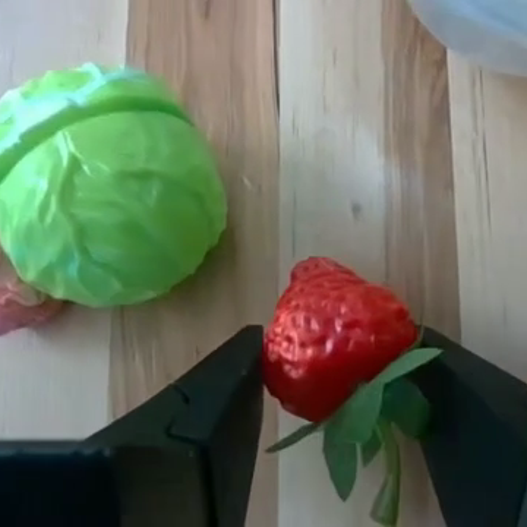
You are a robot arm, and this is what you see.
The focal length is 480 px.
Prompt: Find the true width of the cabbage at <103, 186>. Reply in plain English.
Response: Roughly 43 mm.

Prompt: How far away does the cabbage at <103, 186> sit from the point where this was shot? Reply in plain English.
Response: Approximately 83 mm.

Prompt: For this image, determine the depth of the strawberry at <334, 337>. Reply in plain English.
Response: Close to 85 mm.

